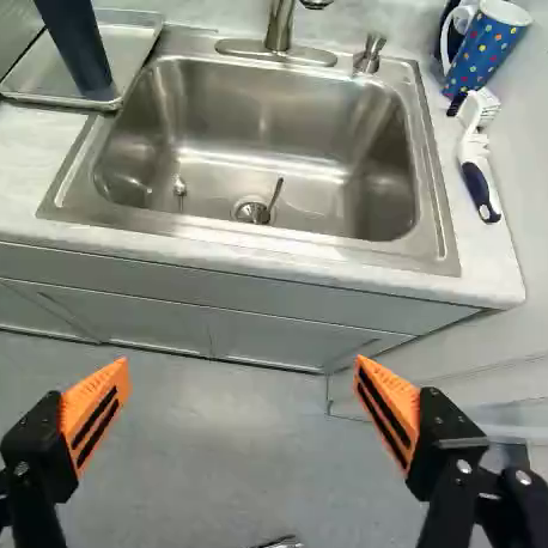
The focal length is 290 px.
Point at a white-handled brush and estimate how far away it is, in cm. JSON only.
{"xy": [479, 162], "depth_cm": 45.5}
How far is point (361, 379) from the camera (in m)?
0.17
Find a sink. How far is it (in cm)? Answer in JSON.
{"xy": [251, 144], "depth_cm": 67.2}
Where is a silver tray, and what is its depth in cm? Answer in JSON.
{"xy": [37, 79], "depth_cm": 48.7}
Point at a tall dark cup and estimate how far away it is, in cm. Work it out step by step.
Pixel: (77, 46)
Edge pixels: (61, 55), (100, 37)
Apparent size = sqrt((100 - 61)^2 + (55 - 37)^2) = 43 px
Real size: about 6.7 cm
Distance from the camera = focal length * real size / apparent size = 290 * 6.7 / 43 = 45.2 cm
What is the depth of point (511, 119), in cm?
43.1
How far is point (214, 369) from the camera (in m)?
1.07
